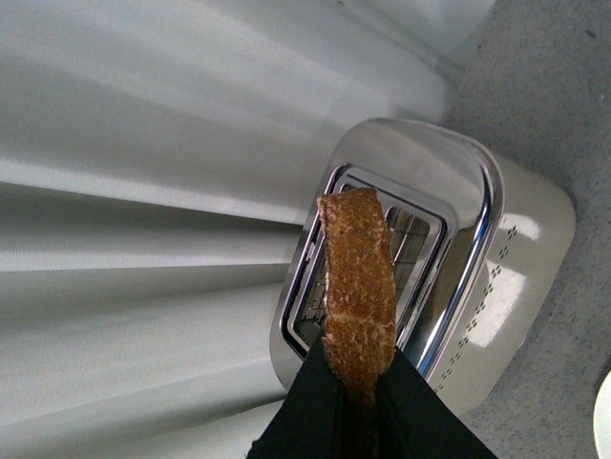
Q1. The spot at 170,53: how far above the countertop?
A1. about 30.5cm

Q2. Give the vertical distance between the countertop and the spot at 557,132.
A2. about 0.0cm

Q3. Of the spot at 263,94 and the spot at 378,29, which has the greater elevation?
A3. the spot at 263,94

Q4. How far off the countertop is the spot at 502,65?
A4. about 0.0cm

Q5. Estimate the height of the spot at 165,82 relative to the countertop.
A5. about 30.1cm

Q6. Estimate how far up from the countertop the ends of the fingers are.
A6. about 32.7cm

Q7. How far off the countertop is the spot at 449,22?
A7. about 2.2cm

